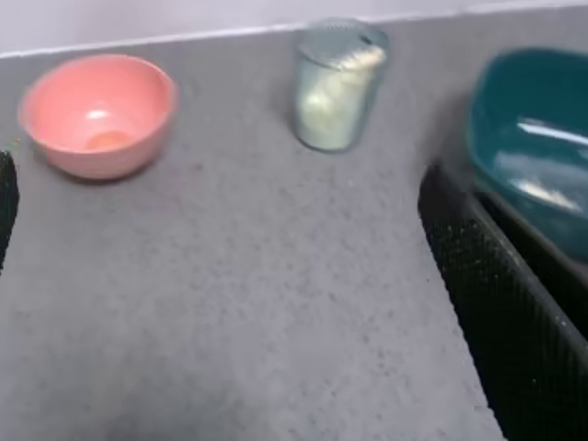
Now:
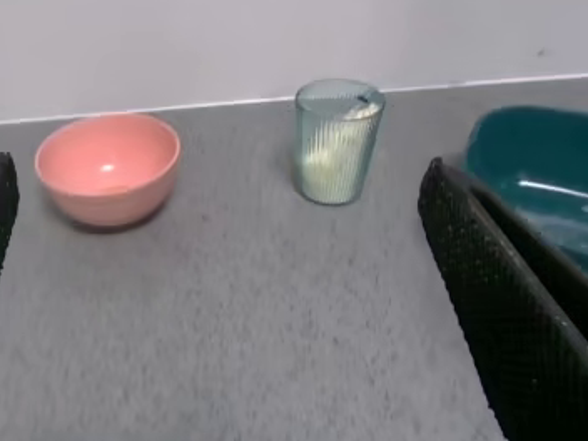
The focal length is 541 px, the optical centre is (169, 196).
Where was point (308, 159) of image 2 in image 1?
[307, 105]
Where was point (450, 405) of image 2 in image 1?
[441, 362]
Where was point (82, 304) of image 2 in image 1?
[80, 264]
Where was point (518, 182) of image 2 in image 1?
[519, 127]
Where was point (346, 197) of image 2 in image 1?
[345, 144]
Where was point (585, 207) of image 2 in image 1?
[585, 154]
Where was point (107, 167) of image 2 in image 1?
[97, 114]
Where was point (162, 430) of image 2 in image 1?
[166, 392]
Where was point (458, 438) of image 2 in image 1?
[448, 394]
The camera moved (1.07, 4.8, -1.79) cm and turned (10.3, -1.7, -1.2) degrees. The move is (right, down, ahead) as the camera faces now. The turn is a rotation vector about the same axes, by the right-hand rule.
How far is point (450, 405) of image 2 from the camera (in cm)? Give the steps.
In image 1: (441, 362)
Lens distortion: small
Corrected for the turn = (441, 362) rotated by (-10.3, 1.7, 1.2) degrees = (479, 486)
Parallax in y = 486 − 405 = 81 px
Pixels from centre = 486 − 196 = 290 px
Depth = (focal length × move down − pixels from centre × move ahead) / parallax = (541 × 4.8 − 290 × (-1.79)) / 81 = (2596.8 − (-519.1)) / 81 = 3115.9 / 81 = 38.5 cm
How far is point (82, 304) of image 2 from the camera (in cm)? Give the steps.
In image 1: (80, 264)
Lens distortion: small
Corrected for the turn = (80, 264) rotated by (-10.3, 1.7, 1.2) degrees = (91, 364)
Parallax in y = 364 − 304 = 60 px
Pixels from centre = 364 − 196 = 168 px
Depth = (focal length × move down − pixels from centre × move ahead) / parallax = (541 × 4.8 − 168 × (-1.79)) / 60 = (2596.8 − (-300.72)) / 60 = 2897.52 / 60 = 48.3 cm
